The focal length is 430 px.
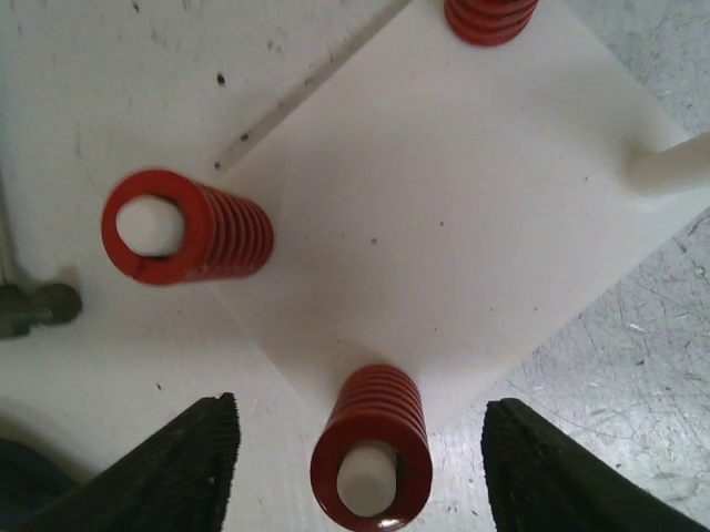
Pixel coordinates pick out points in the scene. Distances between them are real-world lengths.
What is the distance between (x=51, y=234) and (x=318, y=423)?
0.451 ft

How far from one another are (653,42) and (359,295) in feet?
0.47

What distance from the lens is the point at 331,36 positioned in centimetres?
16.7

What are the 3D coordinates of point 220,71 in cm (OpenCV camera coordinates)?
(-5.7, -8.0, 17.1)

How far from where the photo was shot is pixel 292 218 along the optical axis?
0.521 ft

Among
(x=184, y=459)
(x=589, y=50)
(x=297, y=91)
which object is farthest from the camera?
(x=297, y=91)

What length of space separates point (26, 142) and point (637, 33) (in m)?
0.25

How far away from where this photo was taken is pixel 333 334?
0.16 m

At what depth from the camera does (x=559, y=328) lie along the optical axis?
161 mm

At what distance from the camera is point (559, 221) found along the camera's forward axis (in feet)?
0.51

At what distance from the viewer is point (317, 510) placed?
173 millimetres

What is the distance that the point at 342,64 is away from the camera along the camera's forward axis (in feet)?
0.55

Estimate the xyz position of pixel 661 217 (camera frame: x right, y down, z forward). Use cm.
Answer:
(11.0, -2.0, 15.6)

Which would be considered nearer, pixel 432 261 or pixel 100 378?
pixel 432 261

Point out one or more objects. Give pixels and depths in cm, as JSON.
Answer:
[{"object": "plate", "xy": [444, 222], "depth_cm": 15.8}, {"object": "peg", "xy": [365, 489], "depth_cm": 9.4}, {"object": "spring", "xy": [372, 443], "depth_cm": 10.2}]

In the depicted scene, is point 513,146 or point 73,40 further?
point 73,40

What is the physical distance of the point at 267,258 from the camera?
0.15m

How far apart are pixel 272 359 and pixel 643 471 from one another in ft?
0.48
